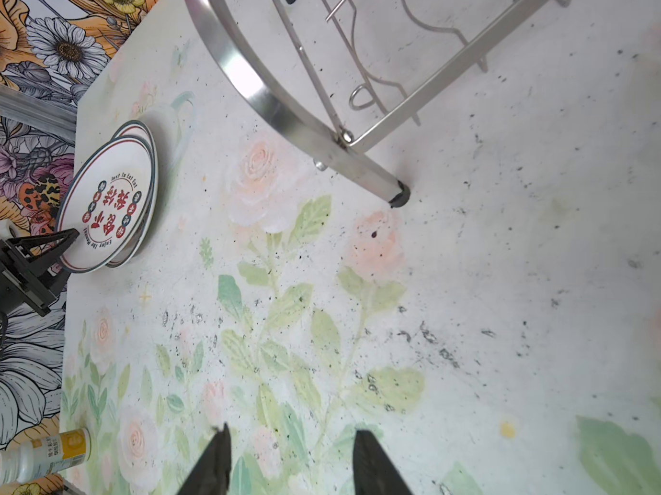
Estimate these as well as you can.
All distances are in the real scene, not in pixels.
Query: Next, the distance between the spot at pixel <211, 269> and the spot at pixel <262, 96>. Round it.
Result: 24 cm.
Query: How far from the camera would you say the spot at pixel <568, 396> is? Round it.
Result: 17 cm.
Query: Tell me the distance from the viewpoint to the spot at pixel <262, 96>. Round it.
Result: 13 cm.
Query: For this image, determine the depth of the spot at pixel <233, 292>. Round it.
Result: 31 cm.
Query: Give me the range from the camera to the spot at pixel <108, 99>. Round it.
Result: 55 cm.
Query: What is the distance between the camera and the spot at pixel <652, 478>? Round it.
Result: 16 cm.
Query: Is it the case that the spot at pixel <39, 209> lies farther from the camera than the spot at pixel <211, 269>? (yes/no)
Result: Yes.
